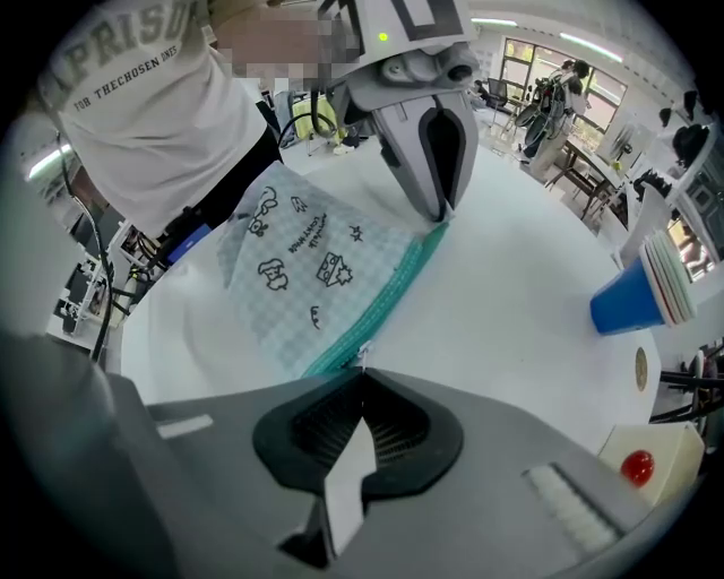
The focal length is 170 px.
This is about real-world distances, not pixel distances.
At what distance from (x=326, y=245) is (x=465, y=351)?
0.126 meters

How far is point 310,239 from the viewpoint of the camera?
5.17 inches

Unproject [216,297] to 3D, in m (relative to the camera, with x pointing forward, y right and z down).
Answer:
(0.140, -0.151, 0.013)

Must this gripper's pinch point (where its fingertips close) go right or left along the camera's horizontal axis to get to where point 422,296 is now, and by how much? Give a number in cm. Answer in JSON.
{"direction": "right", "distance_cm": 4.9}

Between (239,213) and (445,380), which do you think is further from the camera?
(239,213)

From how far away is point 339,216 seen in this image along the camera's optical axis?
131 millimetres

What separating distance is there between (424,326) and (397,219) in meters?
0.102

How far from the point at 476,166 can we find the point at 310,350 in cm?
31.1

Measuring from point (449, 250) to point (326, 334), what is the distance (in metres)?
0.119

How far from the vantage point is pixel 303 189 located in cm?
14.2

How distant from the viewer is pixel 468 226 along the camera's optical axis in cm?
14.5

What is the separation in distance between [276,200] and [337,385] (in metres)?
0.135

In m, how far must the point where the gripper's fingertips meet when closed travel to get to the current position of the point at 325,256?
0.082

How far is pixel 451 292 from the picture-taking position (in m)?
0.119

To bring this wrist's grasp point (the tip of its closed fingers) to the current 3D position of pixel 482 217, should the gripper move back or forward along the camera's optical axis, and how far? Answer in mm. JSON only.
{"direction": "forward", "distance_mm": 43}

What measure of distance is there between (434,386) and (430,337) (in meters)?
0.039

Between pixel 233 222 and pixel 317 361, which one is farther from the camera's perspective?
pixel 233 222

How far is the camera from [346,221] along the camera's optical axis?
12.9cm

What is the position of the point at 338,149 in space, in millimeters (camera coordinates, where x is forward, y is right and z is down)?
(1707, -320, -1630)

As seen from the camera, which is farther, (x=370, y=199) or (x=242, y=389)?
(x=370, y=199)

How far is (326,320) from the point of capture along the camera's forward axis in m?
0.108

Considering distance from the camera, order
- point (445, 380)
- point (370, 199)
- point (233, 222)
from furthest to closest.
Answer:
point (370, 199)
point (233, 222)
point (445, 380)

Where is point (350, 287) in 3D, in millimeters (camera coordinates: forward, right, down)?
(112, -10, 2)

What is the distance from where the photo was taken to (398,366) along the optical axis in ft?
0.331

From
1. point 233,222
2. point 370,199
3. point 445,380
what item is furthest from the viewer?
point 370,199

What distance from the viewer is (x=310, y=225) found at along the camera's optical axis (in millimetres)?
135

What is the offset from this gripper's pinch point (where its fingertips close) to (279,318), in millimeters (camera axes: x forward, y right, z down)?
(0, -51, -31)
